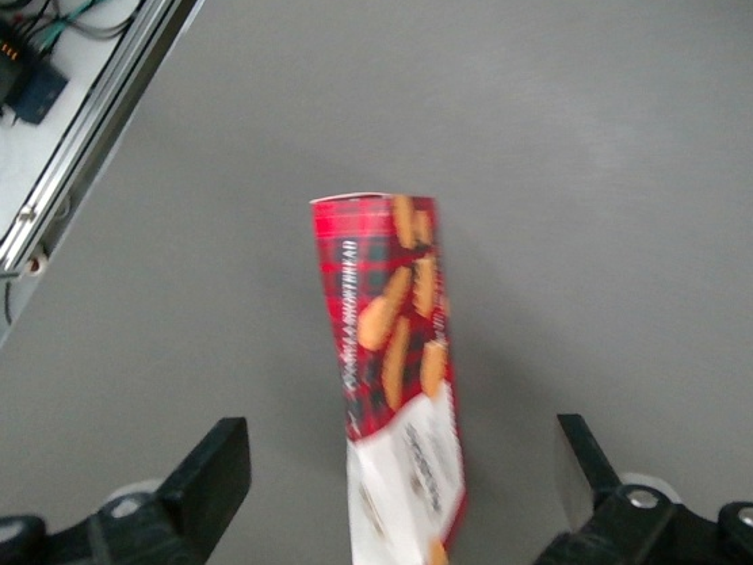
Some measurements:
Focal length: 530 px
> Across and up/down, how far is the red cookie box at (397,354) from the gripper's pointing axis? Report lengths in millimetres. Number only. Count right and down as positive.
-10, 29
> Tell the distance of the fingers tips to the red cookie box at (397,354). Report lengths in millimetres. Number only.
140
